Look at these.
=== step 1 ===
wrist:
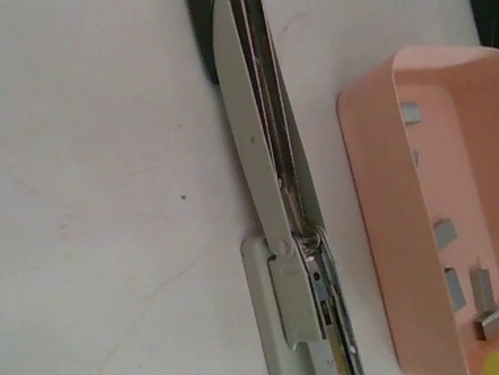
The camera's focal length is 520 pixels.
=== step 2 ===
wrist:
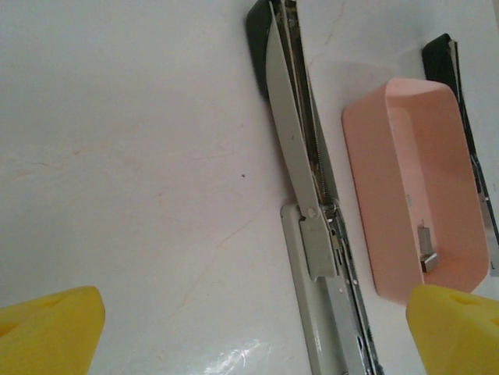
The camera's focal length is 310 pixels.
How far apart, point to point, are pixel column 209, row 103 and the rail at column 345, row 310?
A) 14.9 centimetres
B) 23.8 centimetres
A
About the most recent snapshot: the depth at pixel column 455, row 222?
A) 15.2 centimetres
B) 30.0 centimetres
B
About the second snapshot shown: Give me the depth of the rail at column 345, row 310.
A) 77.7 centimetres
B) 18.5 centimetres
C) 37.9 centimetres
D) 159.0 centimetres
B
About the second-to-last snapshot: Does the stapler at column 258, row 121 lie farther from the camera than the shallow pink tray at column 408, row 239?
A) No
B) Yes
A
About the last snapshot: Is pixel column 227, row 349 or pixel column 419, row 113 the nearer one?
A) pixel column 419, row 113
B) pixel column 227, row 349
B
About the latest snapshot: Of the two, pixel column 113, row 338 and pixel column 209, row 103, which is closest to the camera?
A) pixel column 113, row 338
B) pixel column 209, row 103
A
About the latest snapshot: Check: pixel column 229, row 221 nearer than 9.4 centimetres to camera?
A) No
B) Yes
A
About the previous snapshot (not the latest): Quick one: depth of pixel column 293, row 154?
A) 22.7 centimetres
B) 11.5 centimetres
A
